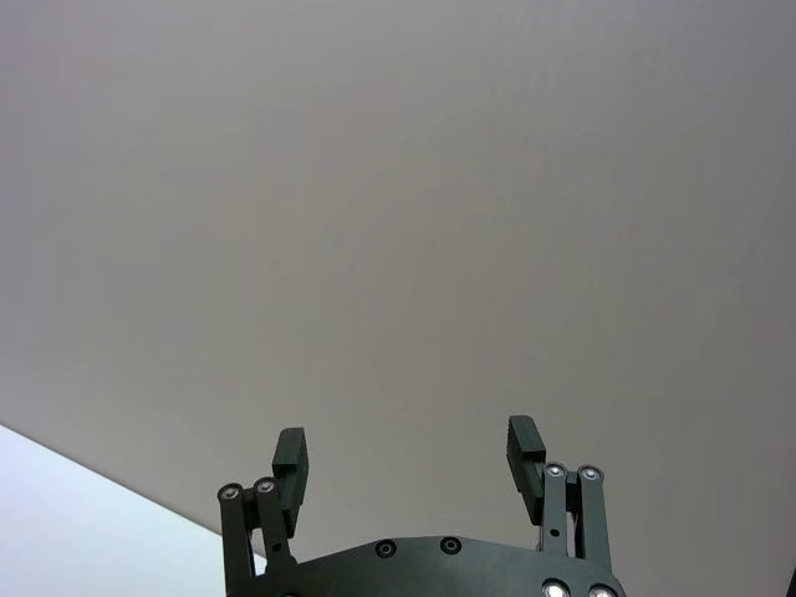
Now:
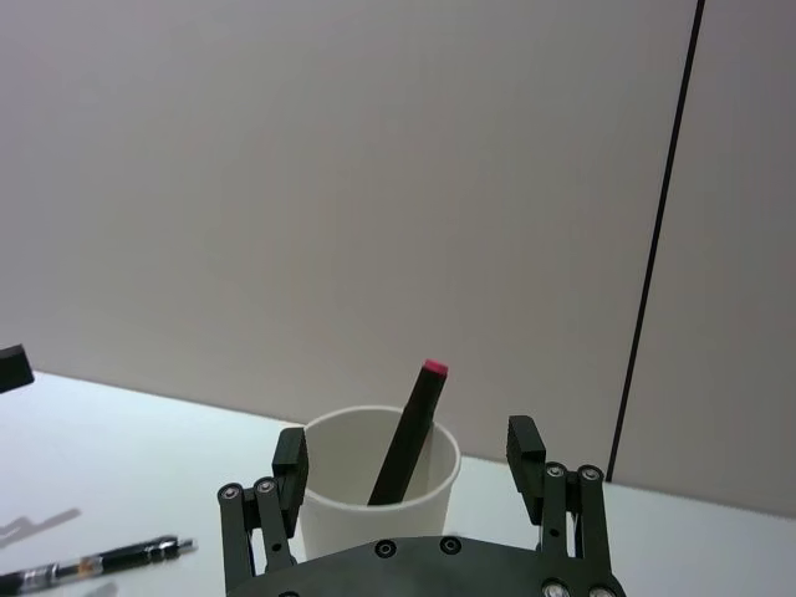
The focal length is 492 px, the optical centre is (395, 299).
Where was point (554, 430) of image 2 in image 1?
out of view
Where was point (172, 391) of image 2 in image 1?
[149, 484]
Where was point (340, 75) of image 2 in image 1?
[450, 148]
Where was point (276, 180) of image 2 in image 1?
[344, 256]
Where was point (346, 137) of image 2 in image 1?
[442, 220]
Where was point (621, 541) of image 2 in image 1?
out of view
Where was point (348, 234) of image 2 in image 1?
[418, 338]
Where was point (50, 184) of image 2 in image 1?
[90, 213]
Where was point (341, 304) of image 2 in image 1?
[388, 424]
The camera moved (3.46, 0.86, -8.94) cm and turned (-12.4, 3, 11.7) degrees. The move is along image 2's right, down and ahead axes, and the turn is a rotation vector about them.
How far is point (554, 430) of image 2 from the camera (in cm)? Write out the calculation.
Same point in image 1: out of view, so can't triangulate
Estimated depth: about 39.9 cm
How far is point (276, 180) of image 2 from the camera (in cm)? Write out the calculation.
Same point in image 1: (344, 256)
Lens distortion: small
With the camera's turn undone = (344, 256) rotated by (12.4, -3, -11.7) degrees = (296, 160)
Disparity in x = 296 - 276 = 20 px
Pixels from centre = 296 - 395 = -99 px
Depth = (focal length * move right - pixels from centre * move ahead) / disparity = (492 * 3.46 - (-99) * (-8.94)) / 20 = (1702.32 - 885.06) / 20 = 817.26 / 20 = 40.9 cm
